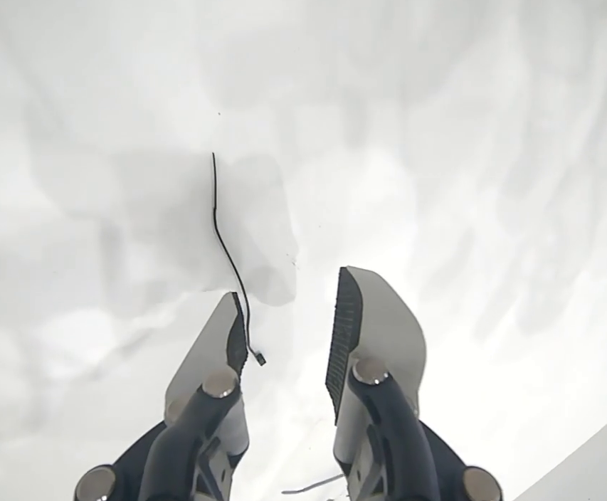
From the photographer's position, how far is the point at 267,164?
13.5 centimetres

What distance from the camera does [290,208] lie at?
0.146 m

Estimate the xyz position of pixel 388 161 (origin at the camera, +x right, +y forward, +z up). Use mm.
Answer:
(36, 155, 38)

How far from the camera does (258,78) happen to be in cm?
12.3

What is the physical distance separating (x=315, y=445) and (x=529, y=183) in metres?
0.205

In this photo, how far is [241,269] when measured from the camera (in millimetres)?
148

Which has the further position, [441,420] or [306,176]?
[441,420]

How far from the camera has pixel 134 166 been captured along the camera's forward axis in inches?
4.66

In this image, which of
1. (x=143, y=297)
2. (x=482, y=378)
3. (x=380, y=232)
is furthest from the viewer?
(x=482, y=378)

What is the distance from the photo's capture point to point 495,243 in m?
0.202

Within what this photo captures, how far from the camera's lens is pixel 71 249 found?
0.394 ft

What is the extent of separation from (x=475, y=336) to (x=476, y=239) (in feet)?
0.255

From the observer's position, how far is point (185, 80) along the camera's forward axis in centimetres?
11.5

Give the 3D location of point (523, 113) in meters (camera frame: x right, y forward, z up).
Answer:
(0.108, 0.173, 0.068)

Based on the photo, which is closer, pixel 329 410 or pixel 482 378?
pixel 329 410

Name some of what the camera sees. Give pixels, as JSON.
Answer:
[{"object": "thin black zip tie", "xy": [229, 252]}]

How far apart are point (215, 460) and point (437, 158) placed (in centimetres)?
15.1

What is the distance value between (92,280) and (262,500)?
190 mm
